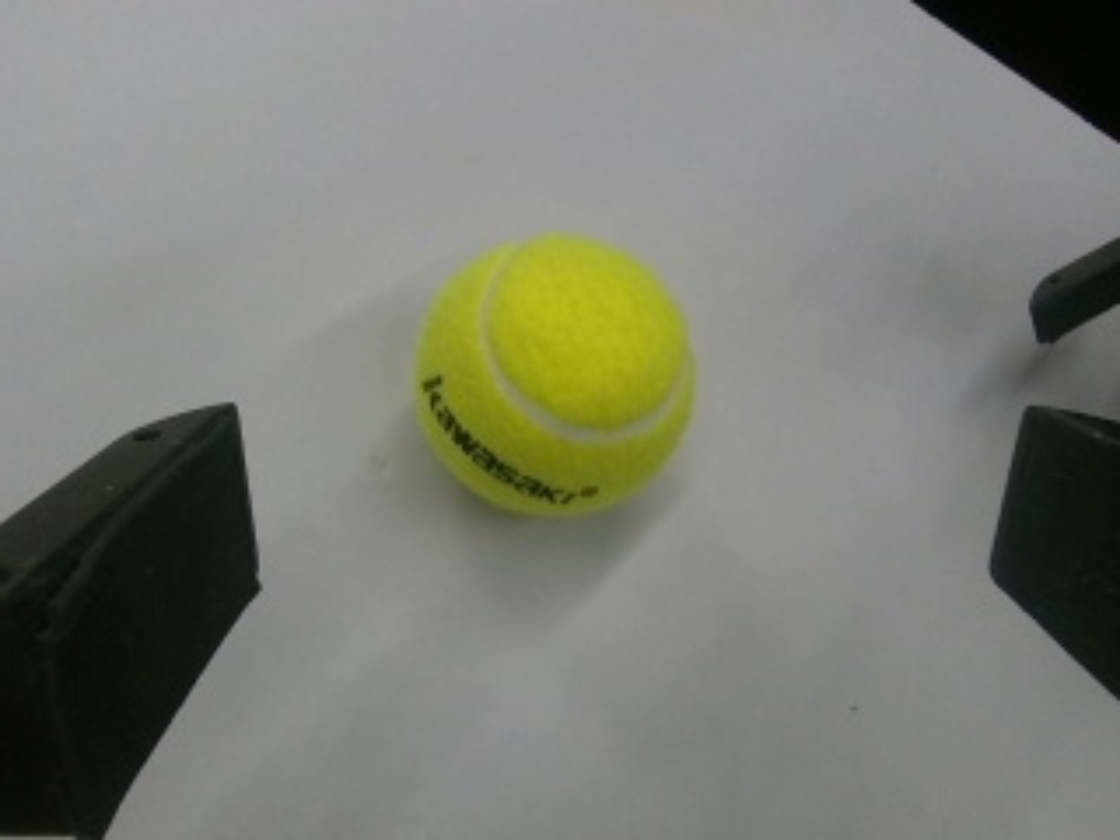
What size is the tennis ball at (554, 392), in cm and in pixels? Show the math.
Physical span ≈ 6.2 cm
Edge pixels: (554, 236), (554, 516)
Span in the image = 516 − 236 = 280 px
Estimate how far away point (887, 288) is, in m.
0.29
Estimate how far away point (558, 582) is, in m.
0.19
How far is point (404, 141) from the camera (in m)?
0.26
